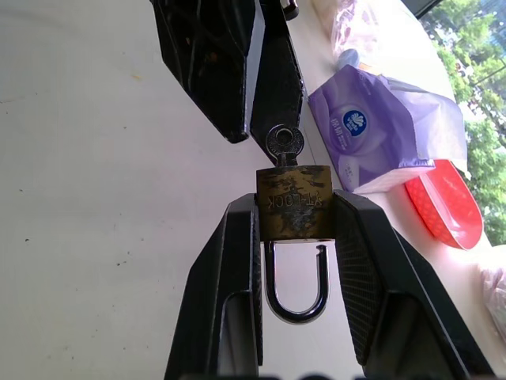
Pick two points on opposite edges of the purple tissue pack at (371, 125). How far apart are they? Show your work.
True size ≈ 9.3 cm
Opposite edges: (326, 147), (406, 109)
Size in pixels = √((406 - 326)² + (147 - 109)²) = 89 px
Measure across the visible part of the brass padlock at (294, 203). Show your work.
True size ≈ 2.3 cm
Opposite edges: (293, 166), (296, 240)
Size in pixels = √((296 - 293)² + (240 - 166)²) = 74 px
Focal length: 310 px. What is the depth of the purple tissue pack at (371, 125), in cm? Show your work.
Distance = focal length · true size / size in pixels = 310 · 9.3 / 89 = 32.4 cm
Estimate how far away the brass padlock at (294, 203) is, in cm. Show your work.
Distance = focal length · true size / size in pixels = 310 · 2.3 / 74 = 9.6 cm
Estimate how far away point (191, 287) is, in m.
0.064
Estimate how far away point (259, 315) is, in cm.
6.7
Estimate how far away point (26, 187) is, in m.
0.160
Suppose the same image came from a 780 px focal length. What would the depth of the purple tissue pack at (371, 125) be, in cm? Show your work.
Distance = focal length · true size / size in pixels = 780 · 9.3 / 89 = 81.5 cm
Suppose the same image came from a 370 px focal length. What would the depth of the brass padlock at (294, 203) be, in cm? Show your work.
Distance = focal length · true size / size in pixels = 370 · 2.3 / 74 = 11.5 cm
